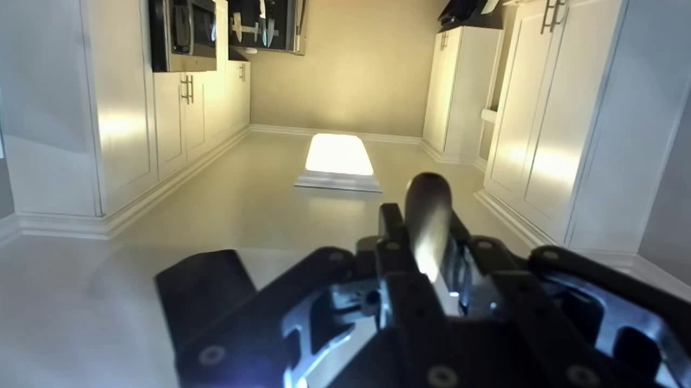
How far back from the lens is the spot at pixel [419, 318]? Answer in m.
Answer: 0.09 meters.
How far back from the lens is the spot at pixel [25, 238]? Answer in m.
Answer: 1.50 meters.
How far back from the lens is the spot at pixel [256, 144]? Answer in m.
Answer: 3.67 meters.
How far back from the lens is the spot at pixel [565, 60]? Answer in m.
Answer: 1.84 meters.
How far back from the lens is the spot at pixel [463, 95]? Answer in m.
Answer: 3.72 meters.
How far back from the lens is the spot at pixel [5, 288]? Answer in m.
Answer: 1.20 meters.
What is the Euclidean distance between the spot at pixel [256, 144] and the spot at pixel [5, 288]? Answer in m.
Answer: 2.59 meters.
